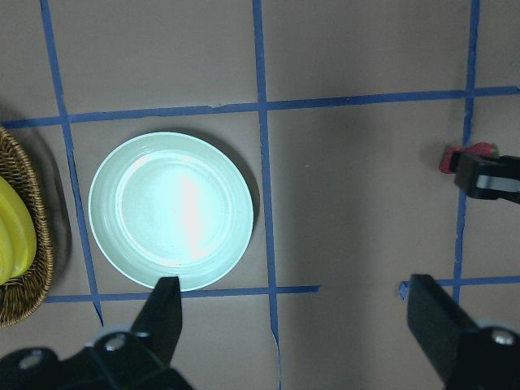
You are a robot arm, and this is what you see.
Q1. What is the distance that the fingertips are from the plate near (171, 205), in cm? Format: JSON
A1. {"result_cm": 33.6}

